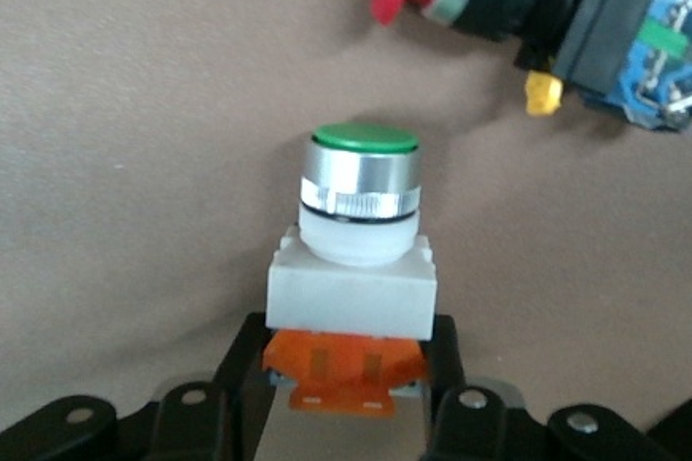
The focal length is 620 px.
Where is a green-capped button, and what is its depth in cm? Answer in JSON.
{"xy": [347, 135], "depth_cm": 13.7}
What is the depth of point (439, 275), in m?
0.16
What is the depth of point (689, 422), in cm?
16.6
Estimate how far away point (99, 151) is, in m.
0.16
